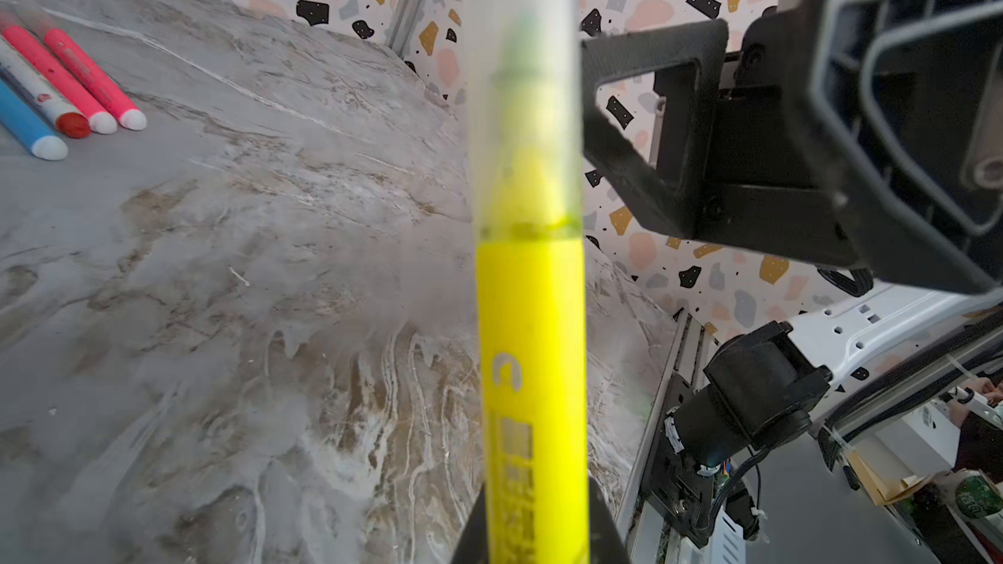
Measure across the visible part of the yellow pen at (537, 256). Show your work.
Actual span ≈ 1.4 cm
Edge pixels: (475, 259), (584, 255)
Apparent span = sqrt((584 - 475)^2 + (259 - 255)^2) = 109 px
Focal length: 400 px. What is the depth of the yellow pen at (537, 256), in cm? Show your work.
Depth = focal length * actual span / apparent span = 400 * 1.4 / 109 = 5.1 cm
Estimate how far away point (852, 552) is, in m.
0.497
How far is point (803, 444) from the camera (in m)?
0.626
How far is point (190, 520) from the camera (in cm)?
18.2
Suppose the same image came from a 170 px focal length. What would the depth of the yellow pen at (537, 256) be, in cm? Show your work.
Depth = focal length * actual span / apparent span = 170 * 1.4 / 109 = 2.2 cm
